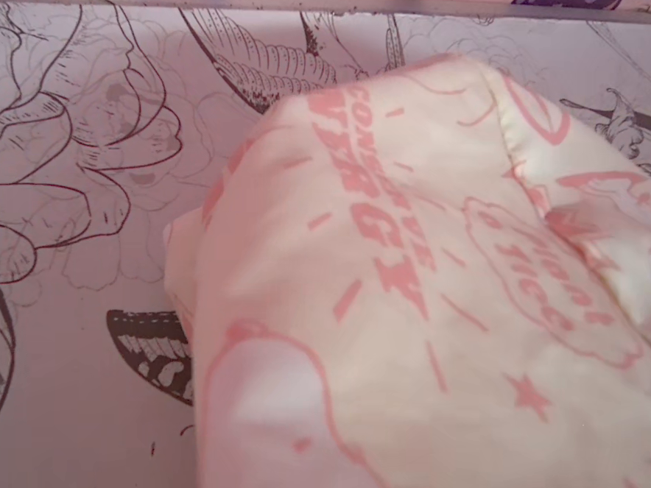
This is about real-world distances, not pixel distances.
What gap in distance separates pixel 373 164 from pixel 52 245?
4.11 inches

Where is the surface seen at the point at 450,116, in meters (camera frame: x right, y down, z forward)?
(0.035, -0.035, 0.147)

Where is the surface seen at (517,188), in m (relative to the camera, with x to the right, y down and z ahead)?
(0.055, -0.016, 0.153)

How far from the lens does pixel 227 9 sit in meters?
0.211

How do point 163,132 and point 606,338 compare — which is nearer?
point 606,338

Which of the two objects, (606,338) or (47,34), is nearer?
(606,338)

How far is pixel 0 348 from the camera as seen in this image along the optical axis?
0.135 meters

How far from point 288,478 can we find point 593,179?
0.141 meters

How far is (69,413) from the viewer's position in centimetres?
13.7

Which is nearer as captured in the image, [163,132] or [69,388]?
[69,388]

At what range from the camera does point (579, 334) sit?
4.58 inches

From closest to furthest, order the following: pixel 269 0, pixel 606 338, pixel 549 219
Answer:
pixel 606 338, pixel 549 219, pixel 269 0

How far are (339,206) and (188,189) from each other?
93mm

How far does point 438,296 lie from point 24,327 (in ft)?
0.389

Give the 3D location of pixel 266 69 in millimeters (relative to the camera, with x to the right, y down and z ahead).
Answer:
(-26, -71, 209)

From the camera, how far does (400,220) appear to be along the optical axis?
107 mm

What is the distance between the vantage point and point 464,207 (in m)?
0.129

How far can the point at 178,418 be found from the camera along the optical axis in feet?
0.489

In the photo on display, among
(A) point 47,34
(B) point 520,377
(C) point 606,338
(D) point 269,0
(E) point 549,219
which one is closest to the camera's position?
(B) point 520,377

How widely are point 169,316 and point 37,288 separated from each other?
4.1 cm

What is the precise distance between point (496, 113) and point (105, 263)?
13.2cm

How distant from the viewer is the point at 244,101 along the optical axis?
19.8 centimetres

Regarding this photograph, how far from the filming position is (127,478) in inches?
5.44
